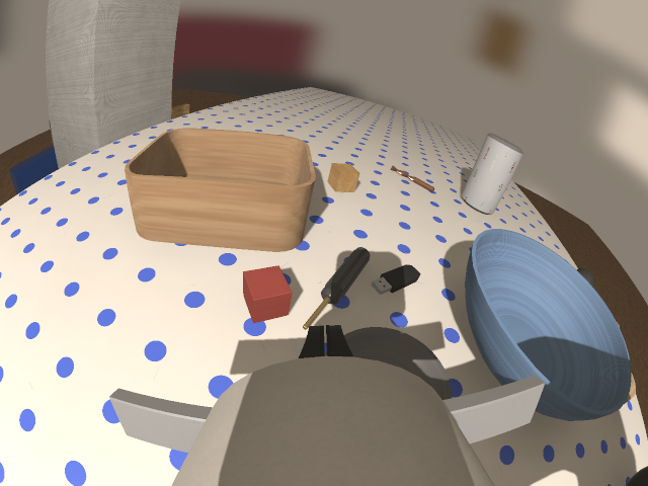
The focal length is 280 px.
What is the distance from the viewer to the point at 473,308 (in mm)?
151

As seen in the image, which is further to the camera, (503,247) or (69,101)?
(69,101)

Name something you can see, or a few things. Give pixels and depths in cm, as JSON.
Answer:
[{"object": "bin", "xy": [221, 200], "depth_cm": 18.8}, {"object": "bowl", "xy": [545, 326], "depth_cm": 20.2}, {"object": "cube", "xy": [266, 294], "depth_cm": 15.7}, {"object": "screwdriver", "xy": [341, 280], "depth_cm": 19.3}, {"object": "plug", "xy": [396, 279], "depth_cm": 21.7}, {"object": "can", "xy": [491, 174], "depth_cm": 35.5}]

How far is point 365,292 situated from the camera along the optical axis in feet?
0.686

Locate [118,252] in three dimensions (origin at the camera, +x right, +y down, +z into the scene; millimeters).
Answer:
(-167, 8, 181)

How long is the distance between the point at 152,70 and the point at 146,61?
0.050m

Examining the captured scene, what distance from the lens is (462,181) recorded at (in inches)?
19.65

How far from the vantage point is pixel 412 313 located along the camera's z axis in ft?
0.658

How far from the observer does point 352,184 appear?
0.333 metres

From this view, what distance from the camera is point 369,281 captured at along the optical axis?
0.719 ft

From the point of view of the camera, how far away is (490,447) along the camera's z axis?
11.7 centimetres

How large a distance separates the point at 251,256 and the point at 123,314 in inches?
4.29

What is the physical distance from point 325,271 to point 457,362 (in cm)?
12.4

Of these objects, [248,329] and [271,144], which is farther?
[271,144]

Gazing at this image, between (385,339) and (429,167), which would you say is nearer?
(385,339)

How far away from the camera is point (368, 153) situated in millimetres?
486

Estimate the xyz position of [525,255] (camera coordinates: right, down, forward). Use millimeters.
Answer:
(204, 13, 225)

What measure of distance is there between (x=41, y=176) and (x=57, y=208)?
4.989 ft
